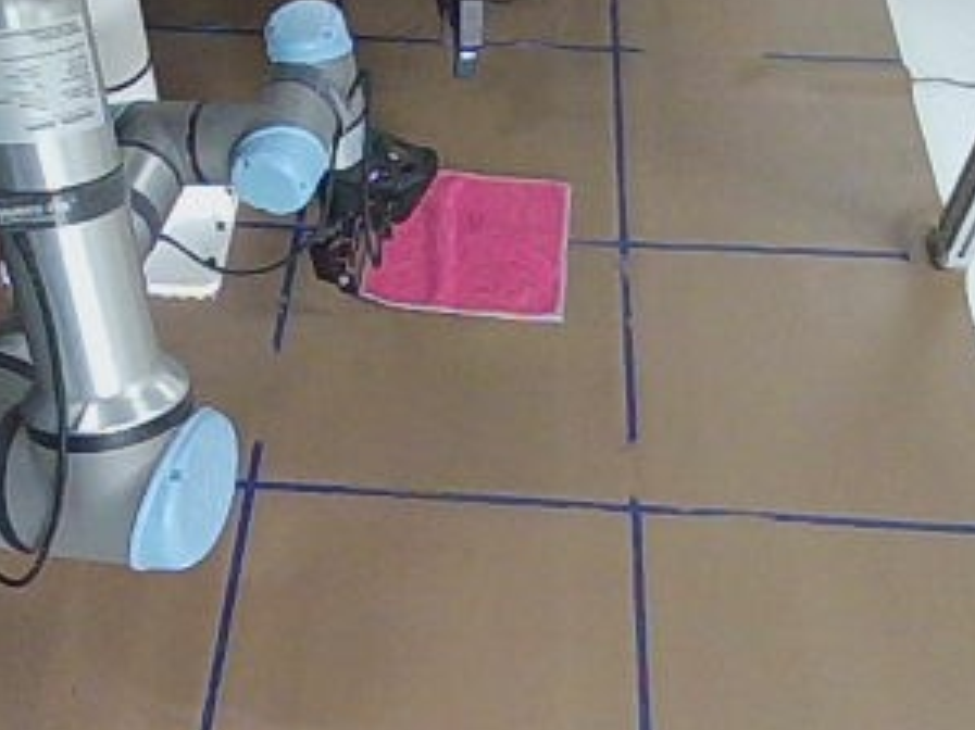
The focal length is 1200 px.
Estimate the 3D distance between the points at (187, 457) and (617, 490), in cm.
57.9
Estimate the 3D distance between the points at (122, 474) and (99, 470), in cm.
1.5
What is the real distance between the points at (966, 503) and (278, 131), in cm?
78.4
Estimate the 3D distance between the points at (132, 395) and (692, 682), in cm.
60.2
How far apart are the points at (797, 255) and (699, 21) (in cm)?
49.9
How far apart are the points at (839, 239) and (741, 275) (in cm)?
14.3
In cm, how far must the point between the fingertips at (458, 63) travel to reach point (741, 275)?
43.4
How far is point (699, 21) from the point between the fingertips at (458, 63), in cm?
47.3
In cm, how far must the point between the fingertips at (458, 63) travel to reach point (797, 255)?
47.6
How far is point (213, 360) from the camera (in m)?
1.351
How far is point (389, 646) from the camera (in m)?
1.145
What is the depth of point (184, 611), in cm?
116.4
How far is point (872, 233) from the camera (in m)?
1.486
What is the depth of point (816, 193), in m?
1.524
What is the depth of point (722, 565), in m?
1.196
